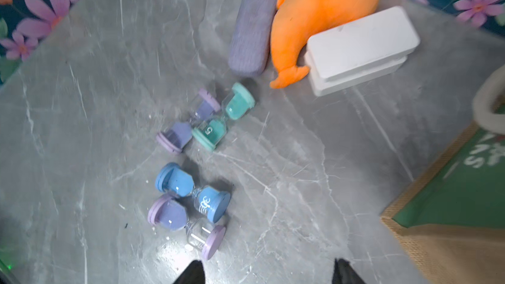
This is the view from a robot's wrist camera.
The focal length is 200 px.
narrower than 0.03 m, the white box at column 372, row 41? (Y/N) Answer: N
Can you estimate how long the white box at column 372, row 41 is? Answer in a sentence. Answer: The longest side of the white box at column 372, row 41 is approximately 0.143 m.
